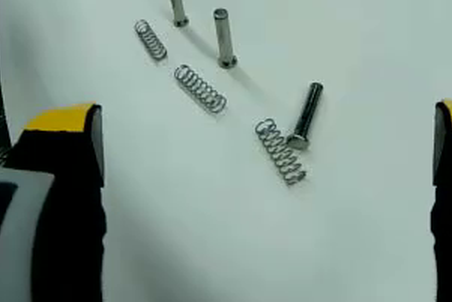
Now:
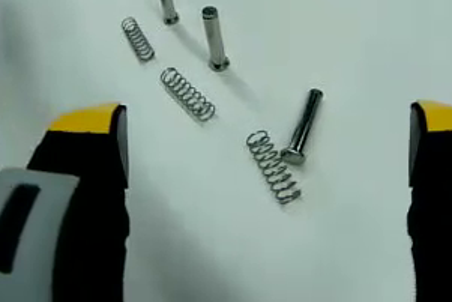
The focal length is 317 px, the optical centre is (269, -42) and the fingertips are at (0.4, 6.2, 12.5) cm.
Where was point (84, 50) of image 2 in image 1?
[98, 50]
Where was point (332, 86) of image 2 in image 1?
[331, 81]
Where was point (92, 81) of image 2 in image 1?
[104, 80]
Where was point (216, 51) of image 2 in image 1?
[226, 50]
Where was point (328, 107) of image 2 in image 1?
[329, 98]
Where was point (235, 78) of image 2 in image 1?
[243, 75]
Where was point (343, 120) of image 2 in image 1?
[343, 111]
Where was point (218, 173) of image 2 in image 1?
[229, 159]
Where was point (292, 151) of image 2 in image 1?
[297, 136]
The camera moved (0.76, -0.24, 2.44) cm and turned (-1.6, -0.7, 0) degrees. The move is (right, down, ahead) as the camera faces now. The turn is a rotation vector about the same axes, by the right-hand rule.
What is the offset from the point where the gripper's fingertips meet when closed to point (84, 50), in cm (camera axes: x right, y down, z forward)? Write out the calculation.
In image 1: (98, 50)
Lens distortion: too large to triangulate
Depth ≈ 25.6 cm
Right of the camera ≈ -17.6 cm
Down from the camera ≈ 8.7 cm
Offset = (right, down, depth) − fingertips = (-17.6, 8.7, 25.6) − (0.4, 6.2, 12.5) = (-18.0, 2.5, 13.1) cm
Between the fingers? no
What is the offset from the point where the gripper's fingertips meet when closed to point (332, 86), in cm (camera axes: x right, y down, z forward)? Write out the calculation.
In image 1: (331, 81)
Lens distortion: large, but it has little effect on this depth
Without the rotation = (331, 81) rotated by (1.6, 0.7, 0) degrees = (334, 71)
Disparity in y = 71 − 86 = -15 px
Pixels from centre = 71 − (-42) = 113 px
Depth = (focal length × move down − pixels from centre × move ahead) ÷ disparity = (317 × (-0.24) − 113 × 2.44) ÷ (-15) = (-76.08 − 275.72) ÷ (-15) = -351.8 ÷ (-15) = 23.5 cm
Right of the camera ≈ 5.0 cm
Down from the camera ≈ 10.2 cm
Offset = (right, down, depth) − fingertips = (5.0, 10.2, 23.5) − (0.4, 6.2, 12.5) = (4.6, 4.0, 11.0) cm
Between the fingers? no
